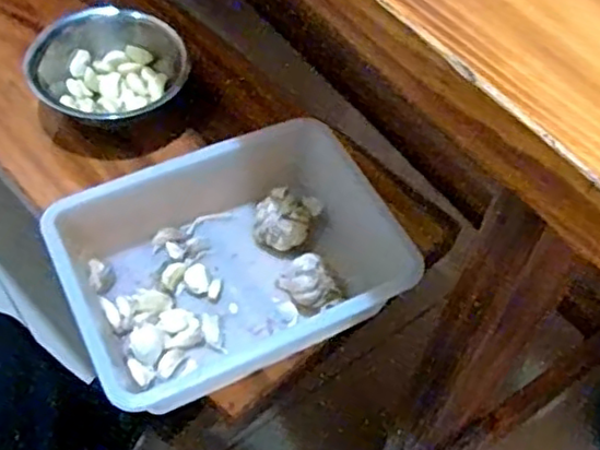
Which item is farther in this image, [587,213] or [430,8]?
[430,8]

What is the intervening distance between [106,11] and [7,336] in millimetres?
367

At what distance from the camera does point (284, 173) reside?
676mm

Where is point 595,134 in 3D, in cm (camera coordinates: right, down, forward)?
(13.0, -4.0, 30.8)

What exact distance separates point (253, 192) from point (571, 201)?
407mm

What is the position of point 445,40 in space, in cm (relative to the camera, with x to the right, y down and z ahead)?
(7.1, -9.0, 34.4)

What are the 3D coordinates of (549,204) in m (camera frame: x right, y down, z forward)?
(0.114, -0.009, 0.318)

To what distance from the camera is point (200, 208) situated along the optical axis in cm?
66.9

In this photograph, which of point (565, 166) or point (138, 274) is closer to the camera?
point (565, 166)

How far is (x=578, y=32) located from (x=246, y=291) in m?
0.379

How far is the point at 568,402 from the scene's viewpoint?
3.223ft

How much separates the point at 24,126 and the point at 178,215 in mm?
229

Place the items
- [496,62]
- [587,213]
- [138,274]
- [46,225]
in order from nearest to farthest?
[587,213], [496,62], [46,225], [138,274]

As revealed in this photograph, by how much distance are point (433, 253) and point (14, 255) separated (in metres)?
0.692

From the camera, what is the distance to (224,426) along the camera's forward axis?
98.8 centimetres

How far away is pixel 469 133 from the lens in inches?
13.39

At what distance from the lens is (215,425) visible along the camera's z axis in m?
0.983

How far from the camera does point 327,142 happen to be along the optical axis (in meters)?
0.666

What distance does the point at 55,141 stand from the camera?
0.759 metres

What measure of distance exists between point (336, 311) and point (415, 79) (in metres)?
0.249

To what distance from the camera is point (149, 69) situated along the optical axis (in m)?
0.799

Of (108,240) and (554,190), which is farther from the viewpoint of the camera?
(108,240)

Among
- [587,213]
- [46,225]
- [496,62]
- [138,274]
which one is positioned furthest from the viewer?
[138,274]
